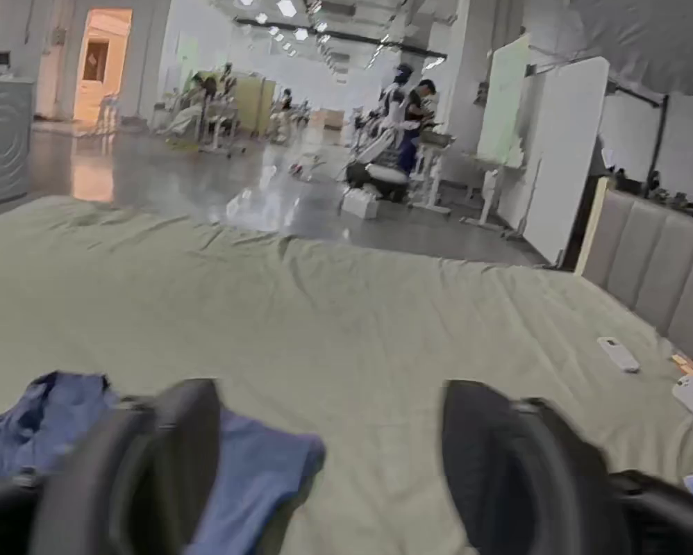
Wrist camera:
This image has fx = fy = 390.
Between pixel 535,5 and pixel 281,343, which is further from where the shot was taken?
Pixel 535,5.
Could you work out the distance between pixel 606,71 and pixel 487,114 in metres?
2.20 m.
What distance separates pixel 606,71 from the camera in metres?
2.23 m.
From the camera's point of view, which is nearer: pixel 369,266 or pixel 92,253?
Pixel 92,253.
